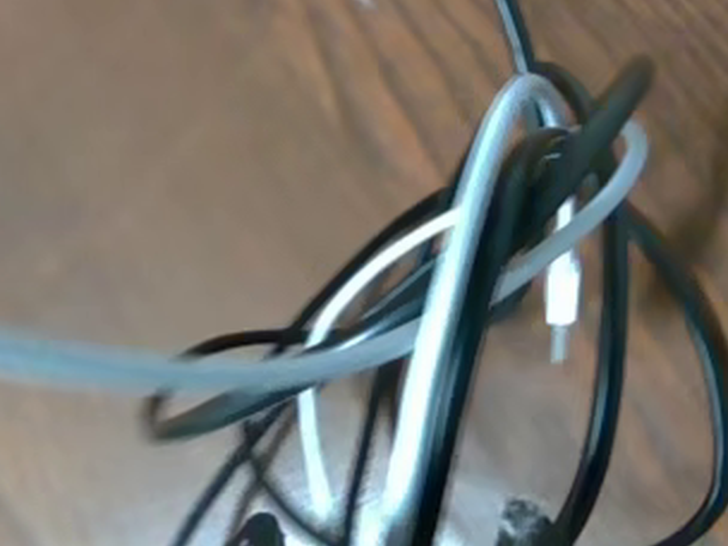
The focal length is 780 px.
How much distance lies between the surface at x=56, y=276 and the surface at x=319, y=293, point to point, in meters? Leave out the unit. 0.120
Give the depth of the surface at x=319, y=293 relative to the camera. Give it in meters. Leave out the unit. 0.257
Which is closest to the camera between the surface at x=633, y=326 and the surface at x=118, y=477? surface at x=633, y=326
Relative to the camera, is the surface at x=250, y=238 nearer than the surface at x=571, y=343? (Y/N) N.
Tell me the distance from the viewpoint to the surface at x=56, y=276. Give it in meters. Leave out the unit. 0.310
Report the depth value at the surface at x=269, y=226. Give it in meters. Leave out the unit. 0.271
Let me check the distance from the surface at x=250, y=238 to the surface at x=118, y=477. Give it in meters. Leave out the unit. 0.098
